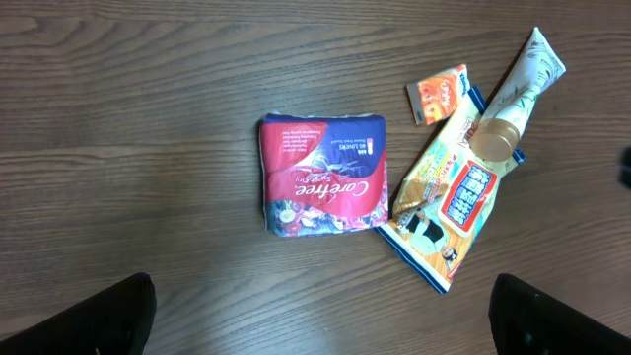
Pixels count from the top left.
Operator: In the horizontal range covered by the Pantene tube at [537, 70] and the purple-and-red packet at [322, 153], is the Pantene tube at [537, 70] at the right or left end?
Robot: right
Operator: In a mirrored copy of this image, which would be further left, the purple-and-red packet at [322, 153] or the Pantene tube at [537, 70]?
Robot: the Pantene tube
